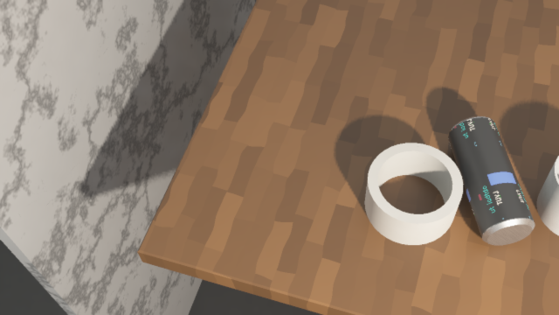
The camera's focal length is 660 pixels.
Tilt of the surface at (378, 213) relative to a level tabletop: 89 deg
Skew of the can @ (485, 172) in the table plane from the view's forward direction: 4 deg
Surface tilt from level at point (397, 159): 90 deg
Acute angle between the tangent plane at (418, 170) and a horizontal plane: 90 deg
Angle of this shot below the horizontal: 57 deg
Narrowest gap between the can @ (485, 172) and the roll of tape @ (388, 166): 0.008m
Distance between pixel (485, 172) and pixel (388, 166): 0.100m
